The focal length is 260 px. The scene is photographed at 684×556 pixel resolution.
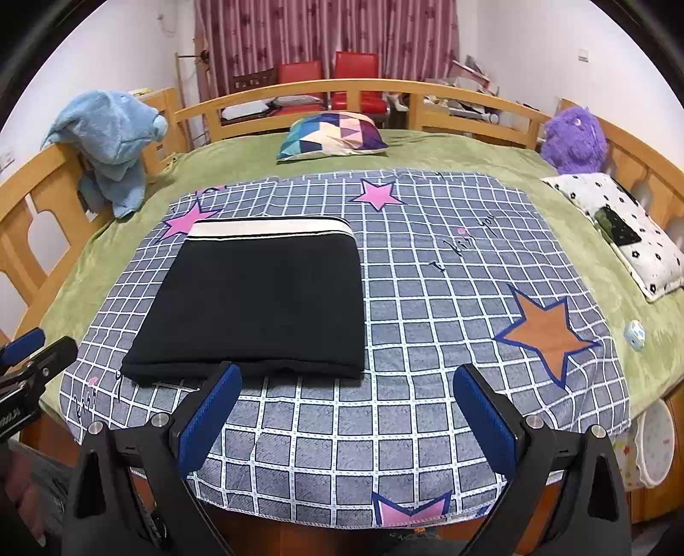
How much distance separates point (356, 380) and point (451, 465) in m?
0.144

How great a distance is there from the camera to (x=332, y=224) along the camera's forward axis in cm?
38.9

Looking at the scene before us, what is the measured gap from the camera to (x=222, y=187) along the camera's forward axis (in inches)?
24.98

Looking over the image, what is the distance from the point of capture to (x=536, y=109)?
3.246 ft

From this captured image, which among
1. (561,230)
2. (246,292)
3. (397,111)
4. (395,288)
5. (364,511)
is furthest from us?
(397,111)

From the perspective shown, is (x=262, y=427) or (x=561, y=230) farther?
(x=561, y=230)

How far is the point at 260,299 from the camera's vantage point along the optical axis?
30.6 centimetres

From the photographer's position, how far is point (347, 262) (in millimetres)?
340

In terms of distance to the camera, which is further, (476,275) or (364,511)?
(476,275)

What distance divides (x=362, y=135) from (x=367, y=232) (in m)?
0.498

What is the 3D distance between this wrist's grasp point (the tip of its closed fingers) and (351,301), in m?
0.174

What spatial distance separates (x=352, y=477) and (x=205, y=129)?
2.906 meters

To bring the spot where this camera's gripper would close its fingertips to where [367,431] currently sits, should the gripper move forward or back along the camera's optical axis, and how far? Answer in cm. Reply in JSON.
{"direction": "forward", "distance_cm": 11.3}

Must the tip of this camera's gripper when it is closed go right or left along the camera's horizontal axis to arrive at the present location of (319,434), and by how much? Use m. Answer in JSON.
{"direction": "left", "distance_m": 0.029}

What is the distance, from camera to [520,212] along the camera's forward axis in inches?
20.33

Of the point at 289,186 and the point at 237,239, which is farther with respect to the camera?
the point at 289,186

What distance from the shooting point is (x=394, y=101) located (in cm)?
152.8

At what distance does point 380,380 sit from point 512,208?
536mm

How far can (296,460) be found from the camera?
0.721ft

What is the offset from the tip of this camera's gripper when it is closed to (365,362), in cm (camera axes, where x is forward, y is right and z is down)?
(16.8, 2.0, 4.6)

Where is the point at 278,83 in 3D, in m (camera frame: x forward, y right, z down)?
(1.652, -0.573, -1.743)

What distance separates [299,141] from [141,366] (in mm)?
759

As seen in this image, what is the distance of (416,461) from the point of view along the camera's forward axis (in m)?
0.219

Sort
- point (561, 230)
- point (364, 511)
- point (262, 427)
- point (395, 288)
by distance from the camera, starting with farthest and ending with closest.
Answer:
1. point (561, 230)
2. point (395, 288)
3. point (262, 427)
4. point (364, 511)

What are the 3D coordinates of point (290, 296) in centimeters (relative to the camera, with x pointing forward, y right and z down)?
(30.8, -6.7, 0.6)

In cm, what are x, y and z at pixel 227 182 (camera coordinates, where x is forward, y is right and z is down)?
(69.5, -36.3, -33.0)

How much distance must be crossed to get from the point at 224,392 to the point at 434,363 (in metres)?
0.258
